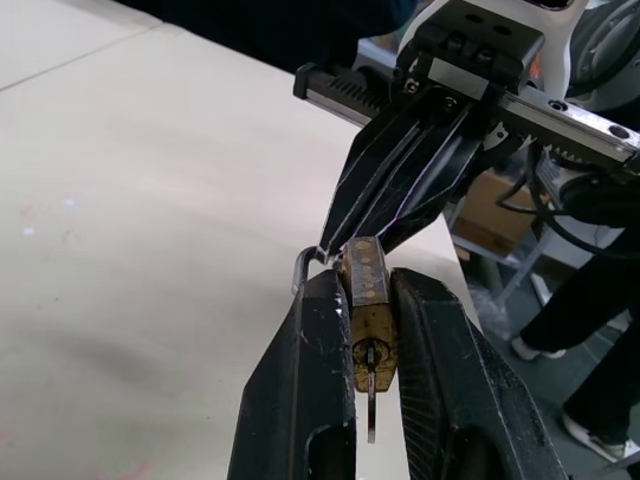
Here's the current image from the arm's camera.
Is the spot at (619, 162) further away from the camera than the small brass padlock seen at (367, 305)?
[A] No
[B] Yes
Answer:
B
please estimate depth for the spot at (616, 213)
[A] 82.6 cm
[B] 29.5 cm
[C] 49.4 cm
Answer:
B
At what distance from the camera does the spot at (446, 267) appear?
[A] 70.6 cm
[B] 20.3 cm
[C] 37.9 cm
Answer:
C
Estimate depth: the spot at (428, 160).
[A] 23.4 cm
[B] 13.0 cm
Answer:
B
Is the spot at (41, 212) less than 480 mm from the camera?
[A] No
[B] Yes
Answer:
B
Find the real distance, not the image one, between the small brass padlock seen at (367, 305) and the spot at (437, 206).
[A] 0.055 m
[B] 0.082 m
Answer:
A
